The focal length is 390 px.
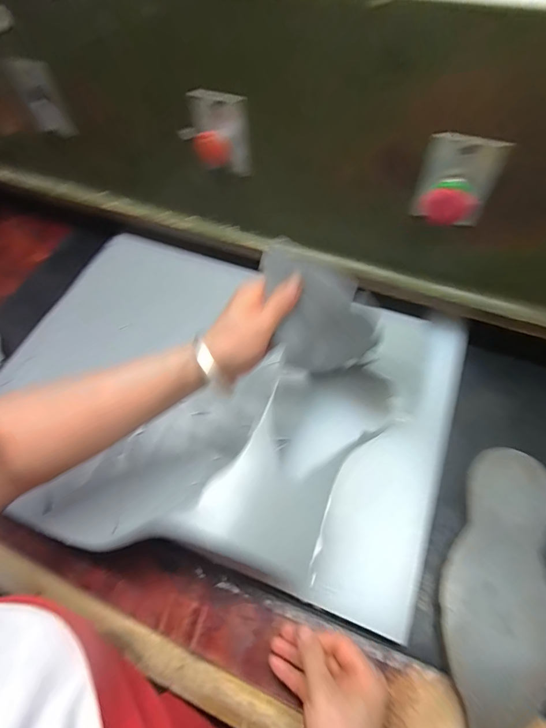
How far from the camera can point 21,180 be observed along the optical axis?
66.5 centimetres

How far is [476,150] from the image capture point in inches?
14.46

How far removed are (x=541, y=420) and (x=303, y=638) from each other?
39.0 centimetres

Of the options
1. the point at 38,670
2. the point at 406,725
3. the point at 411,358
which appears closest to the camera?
the point at 38,670

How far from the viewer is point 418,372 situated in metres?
0.470

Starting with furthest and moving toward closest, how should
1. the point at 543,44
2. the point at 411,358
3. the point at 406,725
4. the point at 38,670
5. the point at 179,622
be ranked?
1. the point at 411,358
2. the point at 179,622
3. the point at 406,725
4. the point at 543,44
5. the point at 38,670

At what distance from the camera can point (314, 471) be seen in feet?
1.282

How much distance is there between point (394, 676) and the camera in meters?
0.381

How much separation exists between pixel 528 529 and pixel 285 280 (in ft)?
1.186

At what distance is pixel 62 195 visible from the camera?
2.152 ft

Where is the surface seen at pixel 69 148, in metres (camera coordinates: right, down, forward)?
(-0.308, -0.326, 0.590)

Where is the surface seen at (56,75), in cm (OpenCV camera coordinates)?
(-28.1, -37.4, 50.5)

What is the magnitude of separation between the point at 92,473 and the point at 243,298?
295mm

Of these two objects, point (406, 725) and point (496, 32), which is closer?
point (496, 32)

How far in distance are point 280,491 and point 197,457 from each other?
134 mm

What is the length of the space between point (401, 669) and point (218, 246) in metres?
0.567

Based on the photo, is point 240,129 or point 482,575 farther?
point 240,129

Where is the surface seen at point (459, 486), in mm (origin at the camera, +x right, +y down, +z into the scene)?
(215, 141, 449)

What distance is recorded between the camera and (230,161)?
48.6 cm

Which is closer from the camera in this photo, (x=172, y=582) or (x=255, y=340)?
(x=255, y=340)

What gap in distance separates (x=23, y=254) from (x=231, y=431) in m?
0.562

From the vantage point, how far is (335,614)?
391mm

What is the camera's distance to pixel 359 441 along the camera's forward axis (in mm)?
387
